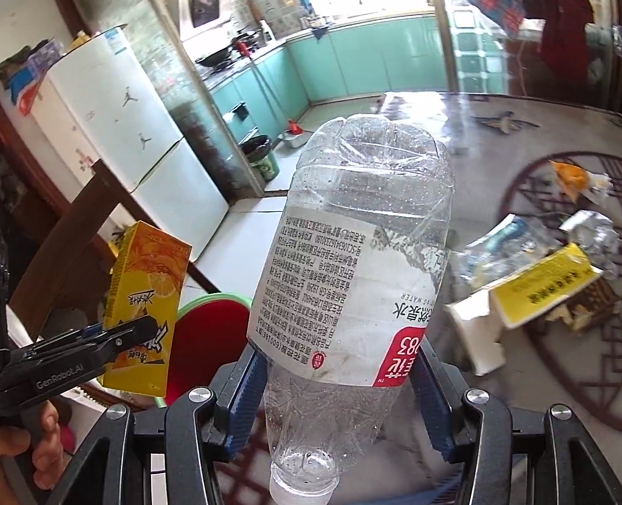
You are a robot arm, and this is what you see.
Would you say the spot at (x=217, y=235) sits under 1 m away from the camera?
No.
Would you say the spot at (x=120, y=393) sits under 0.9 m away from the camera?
Yes.
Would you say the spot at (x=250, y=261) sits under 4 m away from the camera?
Yes.
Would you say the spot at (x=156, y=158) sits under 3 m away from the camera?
Yes.
